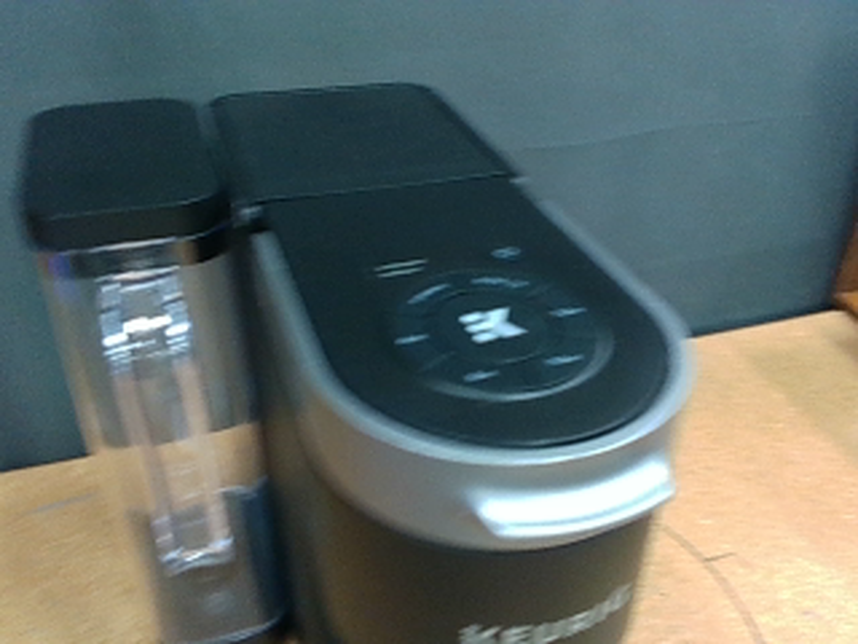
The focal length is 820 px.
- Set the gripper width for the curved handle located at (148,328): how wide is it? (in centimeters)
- Looks like 3.7 centimeters.
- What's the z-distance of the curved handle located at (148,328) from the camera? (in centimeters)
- Around 31.2 centimeters.
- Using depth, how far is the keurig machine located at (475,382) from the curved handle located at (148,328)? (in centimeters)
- Just about 14.6 centimeters.
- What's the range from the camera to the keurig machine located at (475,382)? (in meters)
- Roughly 0.231 meters from the viewpoint.
